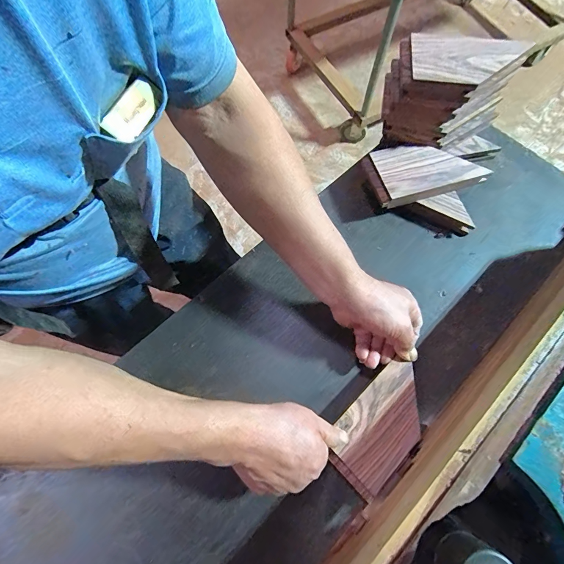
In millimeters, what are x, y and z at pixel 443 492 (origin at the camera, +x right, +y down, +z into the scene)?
(138, 180, 289)

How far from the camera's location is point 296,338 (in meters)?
0.446

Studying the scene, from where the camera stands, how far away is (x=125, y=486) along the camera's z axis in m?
0.376

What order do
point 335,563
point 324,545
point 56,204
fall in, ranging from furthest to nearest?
point 324,545 → point 335,563 → point 56,204

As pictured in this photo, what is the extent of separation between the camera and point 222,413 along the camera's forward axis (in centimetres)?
29.8

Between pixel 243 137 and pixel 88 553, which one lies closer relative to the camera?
pixel 243 137

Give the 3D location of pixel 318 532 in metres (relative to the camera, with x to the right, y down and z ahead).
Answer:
(0.039, 0.266, 0.357)

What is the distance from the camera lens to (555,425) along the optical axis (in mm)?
298

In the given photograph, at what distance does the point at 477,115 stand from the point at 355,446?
0.473 m

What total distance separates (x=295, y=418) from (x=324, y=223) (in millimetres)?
199

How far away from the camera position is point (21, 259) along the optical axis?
0.321 meters

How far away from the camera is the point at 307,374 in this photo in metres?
0.427

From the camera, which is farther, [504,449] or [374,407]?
[374,407]

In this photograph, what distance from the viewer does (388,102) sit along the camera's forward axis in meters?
0.444

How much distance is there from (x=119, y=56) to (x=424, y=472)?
0.427 meters

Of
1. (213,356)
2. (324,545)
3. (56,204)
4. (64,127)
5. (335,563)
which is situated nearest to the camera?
(64,127)

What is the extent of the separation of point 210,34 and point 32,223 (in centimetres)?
19.7

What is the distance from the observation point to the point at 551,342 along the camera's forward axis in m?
0.330

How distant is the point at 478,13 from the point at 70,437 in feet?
8.619

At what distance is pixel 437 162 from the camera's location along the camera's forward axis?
473 millimetres

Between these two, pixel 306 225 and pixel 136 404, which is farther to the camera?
pixel 306 225

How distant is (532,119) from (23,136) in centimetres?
207.2

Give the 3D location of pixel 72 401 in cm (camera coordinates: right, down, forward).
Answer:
(-15.4, 8.8, 24.8)
